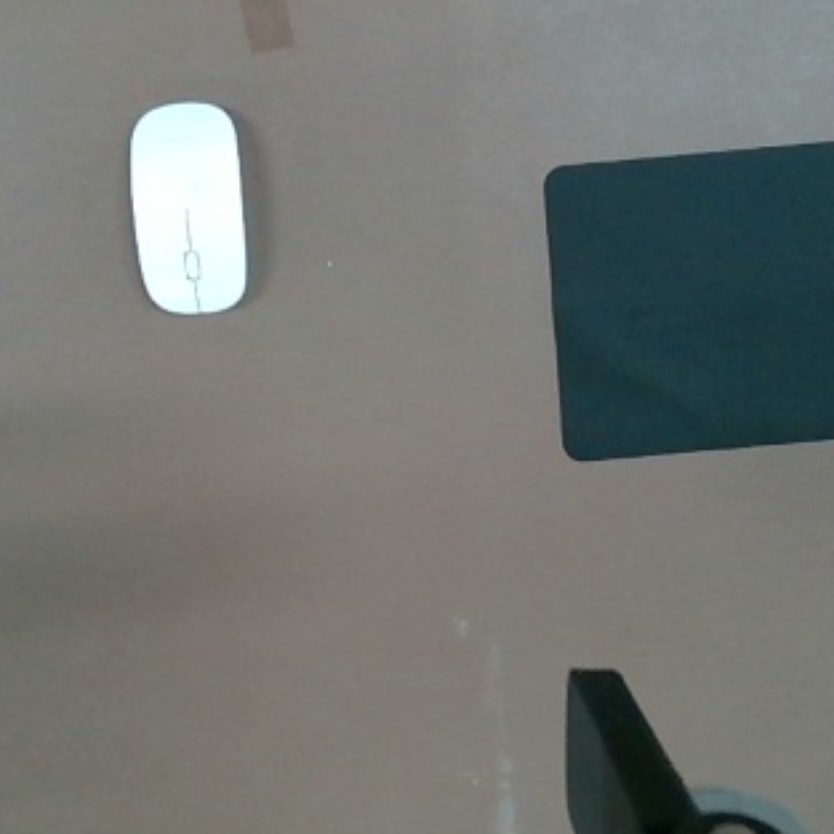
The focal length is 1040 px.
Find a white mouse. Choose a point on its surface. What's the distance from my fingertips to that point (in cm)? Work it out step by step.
Where the fingertips would meet: at (265, 692), depth ≈ 16.4 cm
White mouse: at (190, 209), depth ≈ 54.9 cm
Ahead = object depth - fingertip depth = 54.9 - 16.4 = 38.5 cm
Right of the fingertips ≈ -6.4 cm
Down from the fingertips ≈ -11.2 cm
Total distance = sqrt(ahead^2 + right^2 + down^2) = sqrt(38.5^2 + (-6.4)^2 + (-11.2)^2) = 40.6 cm
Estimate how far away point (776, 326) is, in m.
0.563
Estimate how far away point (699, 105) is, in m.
0.550
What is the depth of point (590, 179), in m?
0.556
